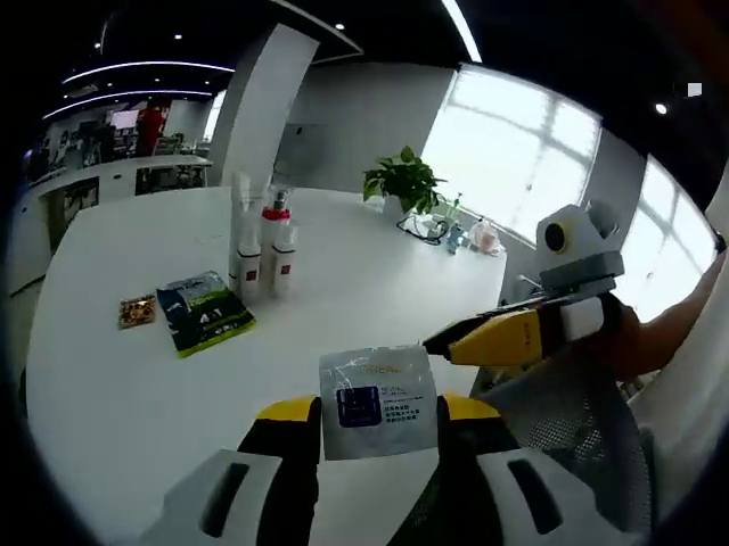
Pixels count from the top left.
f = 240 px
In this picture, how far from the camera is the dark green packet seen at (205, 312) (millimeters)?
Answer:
267
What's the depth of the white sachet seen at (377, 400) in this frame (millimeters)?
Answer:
115
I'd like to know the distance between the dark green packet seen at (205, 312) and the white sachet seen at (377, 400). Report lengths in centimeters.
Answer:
27.9
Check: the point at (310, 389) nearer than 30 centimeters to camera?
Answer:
yes
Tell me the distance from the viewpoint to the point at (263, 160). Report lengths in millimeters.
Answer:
2296
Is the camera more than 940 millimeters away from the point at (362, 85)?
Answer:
yes
